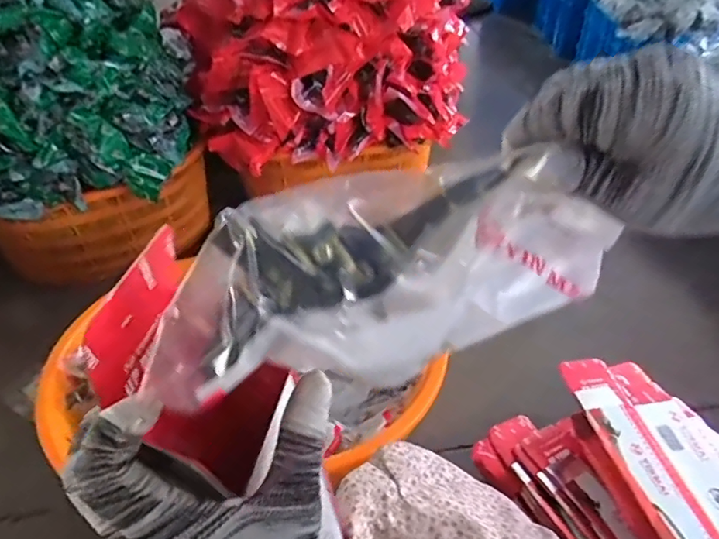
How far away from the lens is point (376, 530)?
473 millimetres

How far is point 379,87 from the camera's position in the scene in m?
1.166

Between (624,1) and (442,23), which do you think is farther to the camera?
(624,1)

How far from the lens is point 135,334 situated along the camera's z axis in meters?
0.251

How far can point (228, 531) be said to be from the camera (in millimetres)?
234

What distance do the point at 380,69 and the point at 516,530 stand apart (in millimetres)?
933

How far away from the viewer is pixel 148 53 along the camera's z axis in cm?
111.0

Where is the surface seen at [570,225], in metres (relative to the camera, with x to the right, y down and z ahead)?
(0.109, -0.023, 0.277)

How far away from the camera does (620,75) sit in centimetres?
22.1

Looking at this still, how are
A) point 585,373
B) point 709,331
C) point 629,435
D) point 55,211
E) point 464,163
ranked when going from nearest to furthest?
point 629,435 → point 585,373 → point 709,331 → point 55,211 → point 464,163

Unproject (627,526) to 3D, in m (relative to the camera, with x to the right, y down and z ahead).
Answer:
(0.341, 0.327, 0.675)

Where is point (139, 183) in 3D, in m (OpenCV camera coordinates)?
(-0.448, -0.176, 1.128)

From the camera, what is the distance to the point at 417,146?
1256 mm

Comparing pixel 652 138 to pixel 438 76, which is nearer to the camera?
pixel 652 138

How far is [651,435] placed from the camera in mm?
711

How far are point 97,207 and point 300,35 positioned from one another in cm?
55.3

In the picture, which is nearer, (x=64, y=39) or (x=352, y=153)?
(x=64, y=39)

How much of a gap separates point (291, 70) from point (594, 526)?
3.106 feet

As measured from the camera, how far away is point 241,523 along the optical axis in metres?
0.237

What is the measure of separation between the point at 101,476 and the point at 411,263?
5.83 inches

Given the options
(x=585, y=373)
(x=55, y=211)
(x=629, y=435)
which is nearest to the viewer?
(x=629, y=435)

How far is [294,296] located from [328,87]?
3.204 ft

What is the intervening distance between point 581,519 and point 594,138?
637mm
